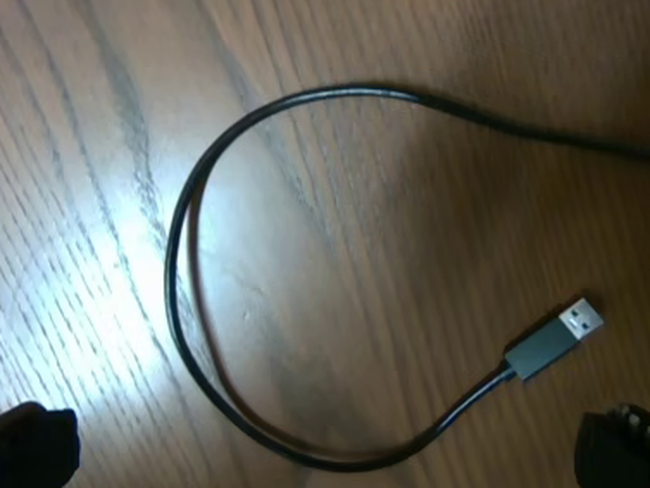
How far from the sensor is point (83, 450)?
0.859 ft

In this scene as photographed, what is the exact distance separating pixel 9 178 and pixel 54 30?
0.213 ft

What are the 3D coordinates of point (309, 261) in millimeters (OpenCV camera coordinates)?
(-6, 7, 235)

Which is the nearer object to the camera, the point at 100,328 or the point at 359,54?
the point at 359,54

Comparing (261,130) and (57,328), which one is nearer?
(261,130)

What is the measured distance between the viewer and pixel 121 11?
0.721ft

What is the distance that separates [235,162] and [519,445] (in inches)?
6.81

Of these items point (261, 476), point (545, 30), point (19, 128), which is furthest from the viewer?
point (261, 476)

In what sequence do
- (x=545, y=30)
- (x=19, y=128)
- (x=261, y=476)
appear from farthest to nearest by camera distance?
(x=261, y=476)
(x=19, y=128)
(x=545, y=30)

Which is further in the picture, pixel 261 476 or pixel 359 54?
pixel 261 476

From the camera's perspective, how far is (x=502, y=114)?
21.7 centimetres

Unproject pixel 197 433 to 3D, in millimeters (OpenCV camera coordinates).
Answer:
(-58, 86, 255)

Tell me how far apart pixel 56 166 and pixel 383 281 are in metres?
0.146

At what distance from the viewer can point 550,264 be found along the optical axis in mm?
228

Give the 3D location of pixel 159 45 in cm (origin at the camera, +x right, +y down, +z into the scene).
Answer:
(-6.6, -7.9, 22.1)

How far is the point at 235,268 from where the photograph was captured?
0.238 m

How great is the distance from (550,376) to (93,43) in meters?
0.233

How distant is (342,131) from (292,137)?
0.020 m

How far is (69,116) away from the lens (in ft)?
0.755

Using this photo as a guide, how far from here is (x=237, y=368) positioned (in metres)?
0.247

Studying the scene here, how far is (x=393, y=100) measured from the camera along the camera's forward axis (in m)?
0.219

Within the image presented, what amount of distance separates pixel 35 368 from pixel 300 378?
12.2cm

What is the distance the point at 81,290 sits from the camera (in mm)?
245
